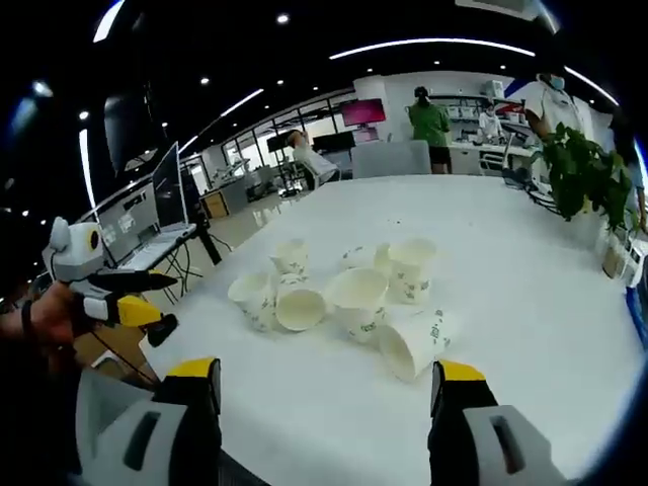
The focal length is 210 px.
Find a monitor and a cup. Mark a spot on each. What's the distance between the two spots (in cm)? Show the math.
Monitor: at (358, 111), depth ≈ 228.0 cm
Cup: at (300, 303), depth ≈ 30.3 cm
Offset in the image plane ≈ 205.8 cm
Depth offset = 228.0 - 30.3 = 197.7 cm
Straight-line distance = √(offset in the image plane² + depth offset²) = √(205.8² + 197.7²) = 285.4 cm
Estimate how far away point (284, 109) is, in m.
4.445
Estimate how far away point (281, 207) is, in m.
3.848
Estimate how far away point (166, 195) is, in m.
0.507
